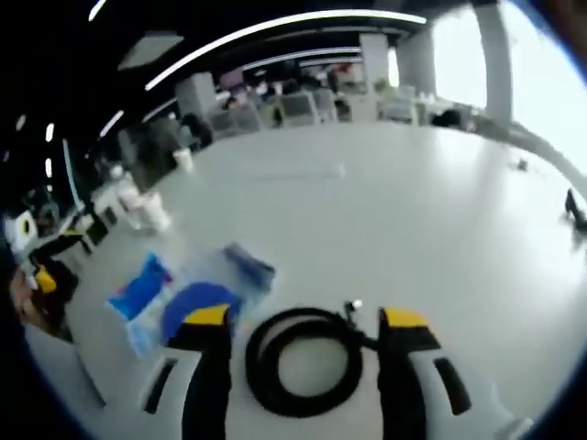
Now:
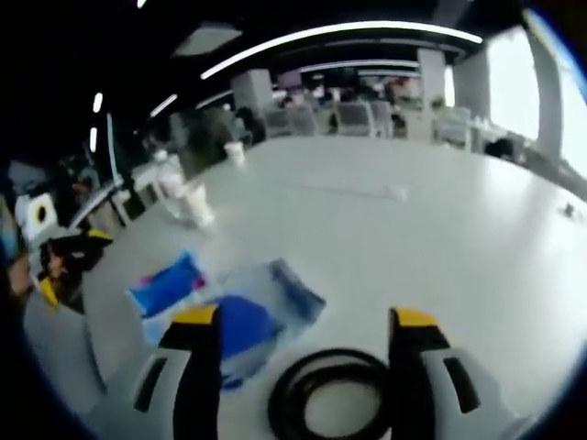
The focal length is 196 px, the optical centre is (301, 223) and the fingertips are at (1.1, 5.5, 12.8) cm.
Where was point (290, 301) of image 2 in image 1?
[244, 275]
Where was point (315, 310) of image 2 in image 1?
[267, 278]
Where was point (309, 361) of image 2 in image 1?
[272, 325]
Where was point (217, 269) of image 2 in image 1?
[180, 265]
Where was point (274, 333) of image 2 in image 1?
[236, 306]
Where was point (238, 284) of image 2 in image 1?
[198, 272]
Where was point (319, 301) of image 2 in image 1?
[269, 269]
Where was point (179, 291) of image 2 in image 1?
[152, 291]
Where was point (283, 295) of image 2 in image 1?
[239, 272]
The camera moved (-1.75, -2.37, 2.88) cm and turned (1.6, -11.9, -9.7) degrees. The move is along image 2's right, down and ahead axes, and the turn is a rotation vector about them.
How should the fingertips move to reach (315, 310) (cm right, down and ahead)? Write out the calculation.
Same point in image 1: (267, 278)
Lens distortion: too large to triangulate
Depth ≈ 17.3 cm
Right of the camera ≈ 1.3 cm
Down from the camera ≈ 8.3 cm
From the fingertips = (right, down, depth) - fingertips = (1.3, 8.3, 17.3) - (1.1, 5.5, 12.8) = (0.2, 2.8, 4.5) cm
If I closed now, would that point be between the fingertips? no
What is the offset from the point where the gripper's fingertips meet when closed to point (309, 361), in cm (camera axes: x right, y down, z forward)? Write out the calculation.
Same point in image 1: (272, 325)
Lens distortion: too large to triangulate
Depth ≈ 14.8 cm
Right of the camera ≈ 0.7 cm
Down from the camera ≈ 12.8 cm
From the fingertips = (right, down, depth) - fingertips = (0.7, 12.8, 14.8) - (1.1, 5.5, 12.8) = (-0.4, 7.3, 2.0) cm
If I closed now, would that point be between the fingertips? no
